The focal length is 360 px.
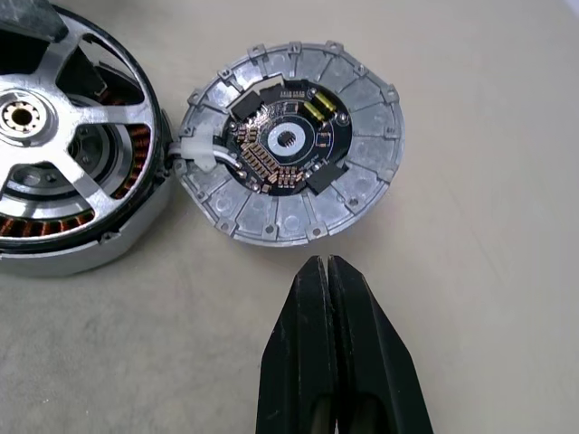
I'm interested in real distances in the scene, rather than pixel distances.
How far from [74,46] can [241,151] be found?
6.2 centimetres

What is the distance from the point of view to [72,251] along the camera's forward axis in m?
0.113

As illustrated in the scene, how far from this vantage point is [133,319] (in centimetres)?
13.3

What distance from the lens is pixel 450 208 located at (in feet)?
0.586

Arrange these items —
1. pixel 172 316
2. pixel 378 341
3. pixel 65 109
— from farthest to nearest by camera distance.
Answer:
1. pixel 172 316
2. pixel 65 109
3. pixel 378 341

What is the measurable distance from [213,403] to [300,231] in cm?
7.2

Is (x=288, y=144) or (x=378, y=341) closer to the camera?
(x=378, y=341)

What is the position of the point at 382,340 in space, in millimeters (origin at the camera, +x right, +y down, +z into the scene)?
(18, 23, 66)

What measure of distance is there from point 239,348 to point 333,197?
2.78 inches

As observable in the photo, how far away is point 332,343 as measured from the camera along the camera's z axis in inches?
2.65

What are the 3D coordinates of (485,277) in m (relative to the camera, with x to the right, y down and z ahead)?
(0.096, 0.029, 0.170)

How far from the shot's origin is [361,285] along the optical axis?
8.1 cm

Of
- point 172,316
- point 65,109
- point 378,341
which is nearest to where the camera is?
point 378,341

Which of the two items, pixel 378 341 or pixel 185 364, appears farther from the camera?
pixel 185 364

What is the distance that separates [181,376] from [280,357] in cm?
7.9

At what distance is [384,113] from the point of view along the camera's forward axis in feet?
0.404

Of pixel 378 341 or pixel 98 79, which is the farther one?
pixel 98 79

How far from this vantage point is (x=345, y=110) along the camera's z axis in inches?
5.04

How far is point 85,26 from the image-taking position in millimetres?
114

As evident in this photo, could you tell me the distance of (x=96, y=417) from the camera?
0.116m

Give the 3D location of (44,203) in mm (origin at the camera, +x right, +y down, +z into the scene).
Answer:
(-77, -4, 114)

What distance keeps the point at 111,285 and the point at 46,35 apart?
85 mm
